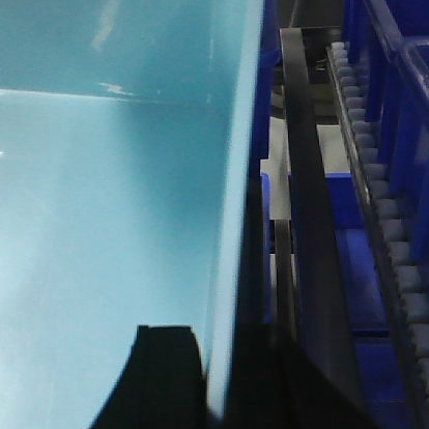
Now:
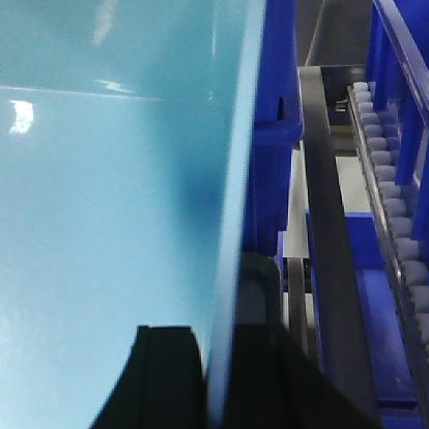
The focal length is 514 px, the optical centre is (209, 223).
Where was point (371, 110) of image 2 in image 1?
[346, 64]
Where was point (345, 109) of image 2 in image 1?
[324, 68]
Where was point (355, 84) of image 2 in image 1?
[333, 44]
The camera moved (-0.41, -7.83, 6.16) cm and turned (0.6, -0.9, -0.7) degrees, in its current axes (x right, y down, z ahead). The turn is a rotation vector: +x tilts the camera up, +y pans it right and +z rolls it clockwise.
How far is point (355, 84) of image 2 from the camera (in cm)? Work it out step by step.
Match in image 1: (333, 44)
Lens distortion: small
Corrected for the turn = (333, 44) rotated by (-0.6, 0.9, 0.7) degrees = (343, 51)
Parallax in y = 51 − 84 = -33 px
Pixels from centre = 51 − 223 = -172 px
Depth = (focal length × move down − pixels from centre × move ahead) ÷ parallax = (514 × (-7.83) − (-172) × 6.16) ÷ (-33) = (-4024.62 − (-1059.52)) ÷ (-33) = -2965.1 ÷ (-33) = 89.9 cm
